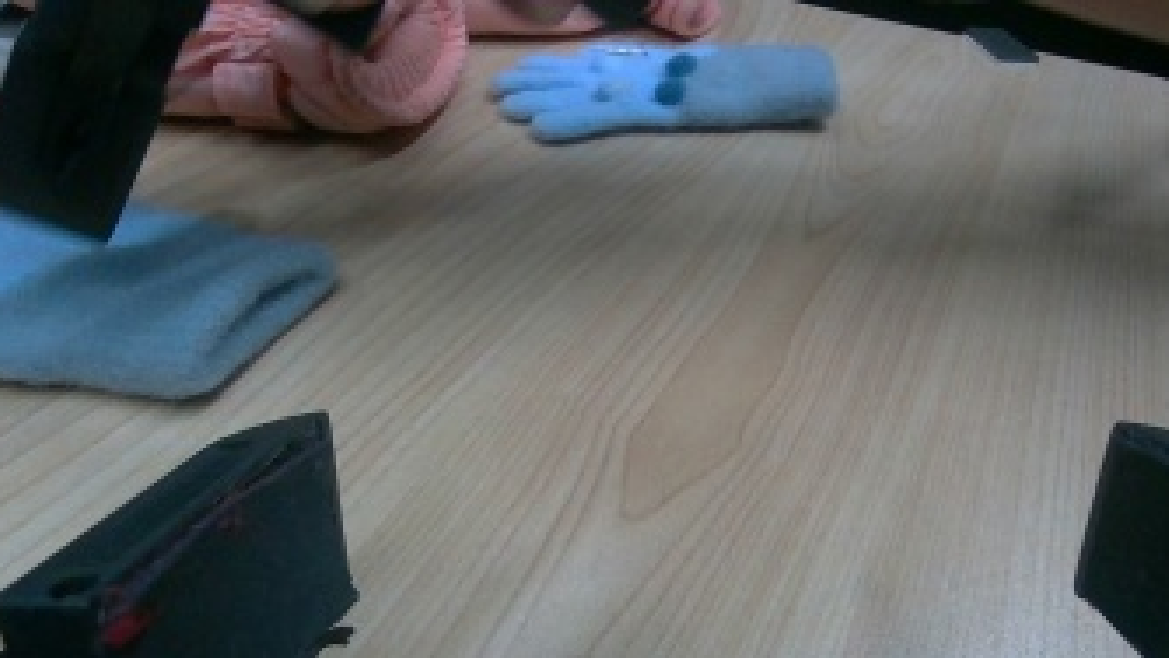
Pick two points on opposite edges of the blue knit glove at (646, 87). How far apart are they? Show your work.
True size ≈ 12.8 cm
Edges: (502, 98), (834, 74)
Apparent size = √((834 - 502)² + (98 - 74)²) = 333 px
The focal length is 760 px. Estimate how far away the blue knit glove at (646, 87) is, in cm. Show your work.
Depth = focal length · true size / apparent size = 760 · 12.8 / 333 = 29.2 cm
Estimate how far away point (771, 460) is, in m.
0.17
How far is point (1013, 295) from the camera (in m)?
0.22
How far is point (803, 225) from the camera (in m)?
0.24
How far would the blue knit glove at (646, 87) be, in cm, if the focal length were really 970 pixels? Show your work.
Depth = focal length · true size / apparent size = 970 · 12.8 / 333 = 37.3 cm
